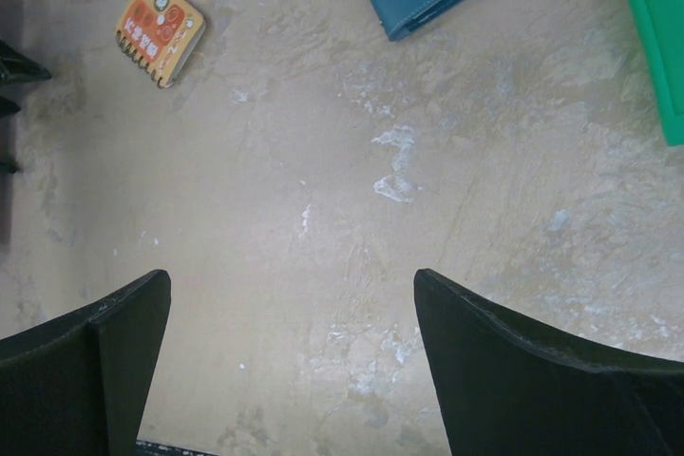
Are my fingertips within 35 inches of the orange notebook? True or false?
True.

